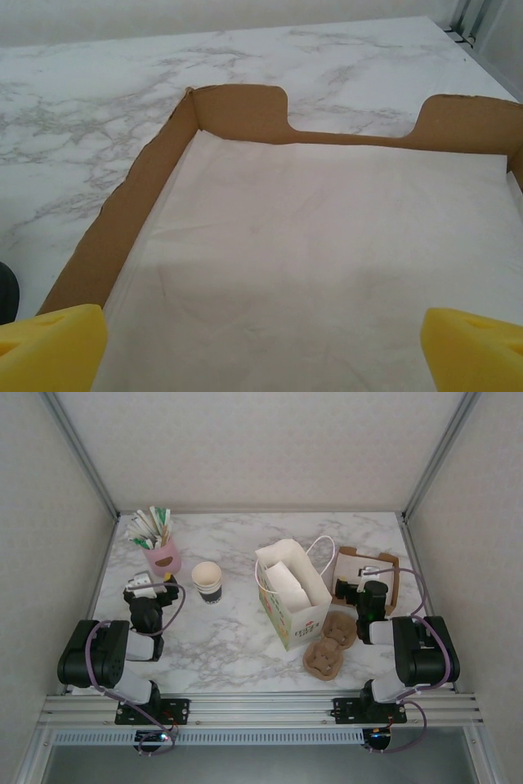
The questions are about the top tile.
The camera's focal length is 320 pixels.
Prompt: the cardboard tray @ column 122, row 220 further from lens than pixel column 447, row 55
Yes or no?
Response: No.

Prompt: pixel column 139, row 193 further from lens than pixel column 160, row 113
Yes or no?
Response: No.

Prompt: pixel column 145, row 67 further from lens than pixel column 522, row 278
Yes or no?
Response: Yes.

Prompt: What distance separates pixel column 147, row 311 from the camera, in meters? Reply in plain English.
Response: The camera sees pixel column 147, row 311 at a depth of 0.141 m.

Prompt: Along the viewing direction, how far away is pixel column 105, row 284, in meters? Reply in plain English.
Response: Measured from the camera, pixel column 105, row 284 is 0.141 m away.

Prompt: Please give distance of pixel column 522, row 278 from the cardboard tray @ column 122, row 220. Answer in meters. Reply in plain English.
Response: Measured point to point, pixel column 522, row 278 and the cardboard tray @ column 122, row 220 are 0.187 m apart.

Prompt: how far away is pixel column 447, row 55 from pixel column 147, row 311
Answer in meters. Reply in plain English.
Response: A straight line from pixel column 147, row 311 to pixel column 447, row 55 would be 0.361 m long.

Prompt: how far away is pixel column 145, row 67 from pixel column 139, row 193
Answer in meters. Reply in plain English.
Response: The straight-line distance between pixel column 139, row 193 and pixel column 145, row 67 is 0.223 m.

